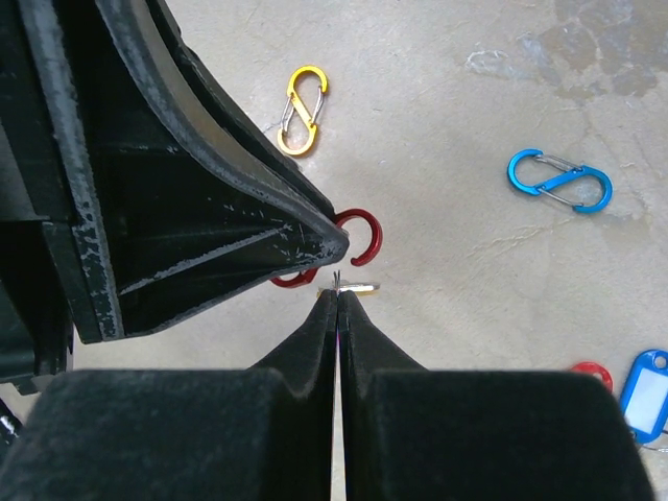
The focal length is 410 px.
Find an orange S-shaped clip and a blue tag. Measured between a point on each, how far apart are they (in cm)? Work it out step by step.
Orange S-shaped clip: at (295, 103), depth ≈ 23.6 cm
Blue tag: at (643, 399), depth ≈ 20.4 cm
Difference in the image plane ≈ 23.9 cm
Depth difference = 23.6 − 20.4 = 3.2 cm
Total distance = √(difference in the image plane² + depth difference²) = √(23.9² + 3.2²) = 24.1 cm
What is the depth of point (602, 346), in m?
0.210
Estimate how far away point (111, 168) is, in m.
0.084
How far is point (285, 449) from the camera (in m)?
0.044
